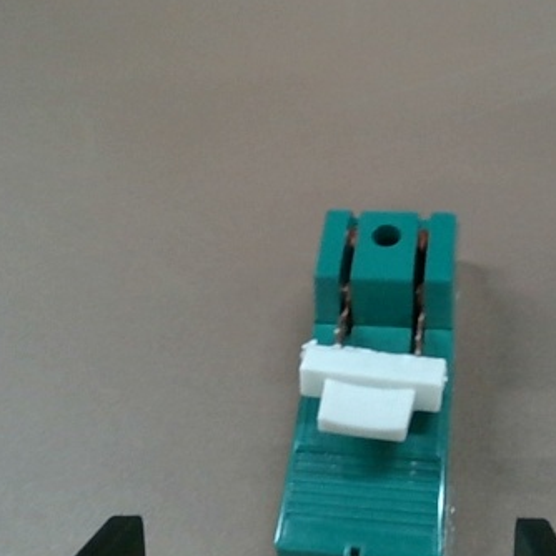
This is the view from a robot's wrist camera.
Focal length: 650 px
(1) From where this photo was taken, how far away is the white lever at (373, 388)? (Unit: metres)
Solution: It's about 0.167 metres away.
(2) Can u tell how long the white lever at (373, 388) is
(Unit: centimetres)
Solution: Around 3.7 centimetres, longest side.
